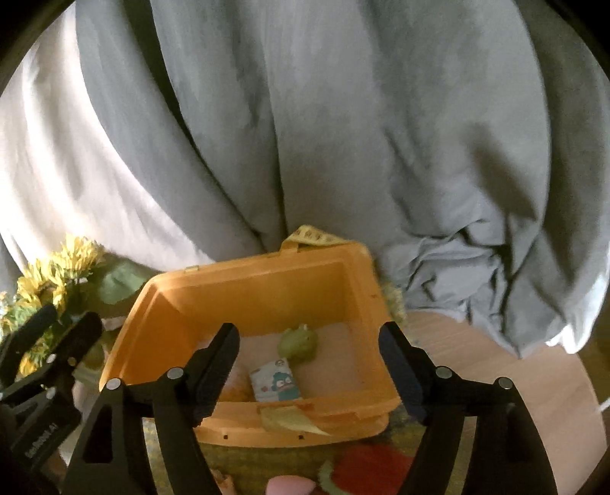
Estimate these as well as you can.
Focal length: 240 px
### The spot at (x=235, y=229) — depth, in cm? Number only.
27.9

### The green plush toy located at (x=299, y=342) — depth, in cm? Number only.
28.9

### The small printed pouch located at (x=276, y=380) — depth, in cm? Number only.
24.9

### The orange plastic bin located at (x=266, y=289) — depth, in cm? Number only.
29.2

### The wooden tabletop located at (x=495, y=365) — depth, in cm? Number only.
23.5

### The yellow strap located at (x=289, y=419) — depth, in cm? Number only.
11.8

